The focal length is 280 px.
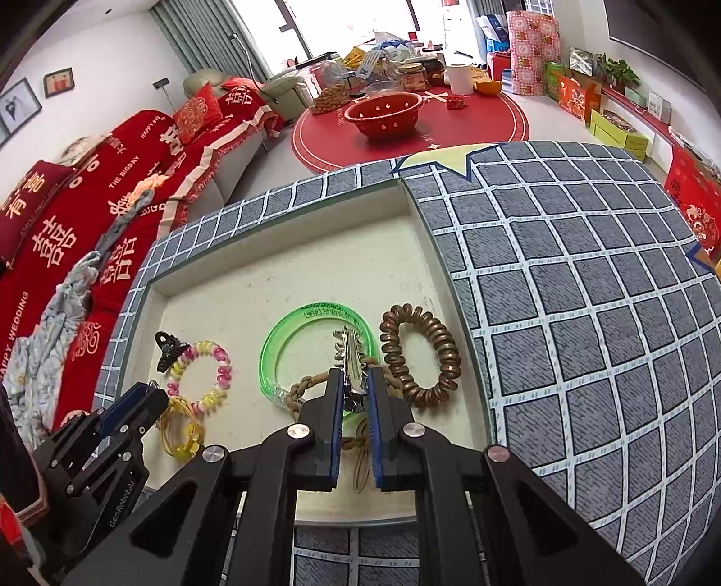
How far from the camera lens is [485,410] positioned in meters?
0.101

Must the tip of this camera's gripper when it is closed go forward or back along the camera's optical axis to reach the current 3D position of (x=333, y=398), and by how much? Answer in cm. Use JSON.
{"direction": "back", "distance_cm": 3.2}

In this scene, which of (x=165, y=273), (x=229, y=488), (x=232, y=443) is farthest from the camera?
(x=165, y=273)

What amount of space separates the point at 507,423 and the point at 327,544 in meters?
0.119

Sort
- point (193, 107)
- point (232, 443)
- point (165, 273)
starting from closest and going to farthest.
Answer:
point (232, 443) → point (165, 273) → point (193, 107)

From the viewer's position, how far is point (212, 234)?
0.320 meters

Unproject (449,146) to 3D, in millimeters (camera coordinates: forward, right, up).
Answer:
(454, 190, 318)

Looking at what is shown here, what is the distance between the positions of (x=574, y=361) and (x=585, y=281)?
0.061m

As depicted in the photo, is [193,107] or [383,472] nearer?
[383,472]

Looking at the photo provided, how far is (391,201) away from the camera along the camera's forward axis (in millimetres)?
204

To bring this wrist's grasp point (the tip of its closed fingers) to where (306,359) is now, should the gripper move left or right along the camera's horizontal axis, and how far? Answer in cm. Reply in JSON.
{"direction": "left", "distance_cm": 3.1}

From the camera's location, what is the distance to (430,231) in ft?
0.509

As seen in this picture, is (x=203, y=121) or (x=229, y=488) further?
(x=203, y=121)

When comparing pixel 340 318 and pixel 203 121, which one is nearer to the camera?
pixel 340 318

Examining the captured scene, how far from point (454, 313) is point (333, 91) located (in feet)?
3.067

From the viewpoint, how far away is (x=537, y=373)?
126mm

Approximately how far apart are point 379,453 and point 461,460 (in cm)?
2.5

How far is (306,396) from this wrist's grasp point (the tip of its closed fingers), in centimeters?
4.7

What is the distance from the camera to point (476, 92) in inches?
22.91

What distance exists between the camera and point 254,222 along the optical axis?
0.965 feet

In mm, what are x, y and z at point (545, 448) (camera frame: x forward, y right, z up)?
(105, 100, -72)

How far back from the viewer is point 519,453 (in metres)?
0.109

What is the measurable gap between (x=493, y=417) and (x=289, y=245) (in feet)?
0.659

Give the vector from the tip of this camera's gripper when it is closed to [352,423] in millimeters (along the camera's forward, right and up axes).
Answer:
(16, -1, -27)

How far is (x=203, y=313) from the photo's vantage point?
9.21 inches

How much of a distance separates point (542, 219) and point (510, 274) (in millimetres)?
67

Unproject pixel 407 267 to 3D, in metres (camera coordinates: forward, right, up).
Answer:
(0.188, 0.038, 0.028)
